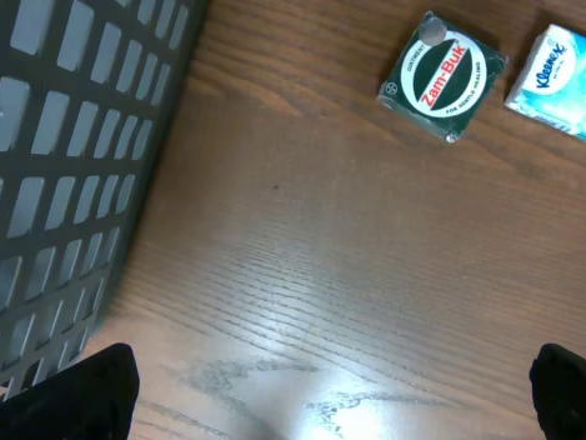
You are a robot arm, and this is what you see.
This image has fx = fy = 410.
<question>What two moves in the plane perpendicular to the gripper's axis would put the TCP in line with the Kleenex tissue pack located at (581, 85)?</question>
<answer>right by 16 cm and up by 4 cm</answer>
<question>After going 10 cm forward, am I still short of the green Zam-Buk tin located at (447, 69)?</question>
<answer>yes</answer>
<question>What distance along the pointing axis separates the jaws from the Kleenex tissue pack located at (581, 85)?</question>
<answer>20 cm</answer>
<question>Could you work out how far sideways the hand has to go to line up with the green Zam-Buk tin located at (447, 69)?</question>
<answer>right by 8 cm</answer>
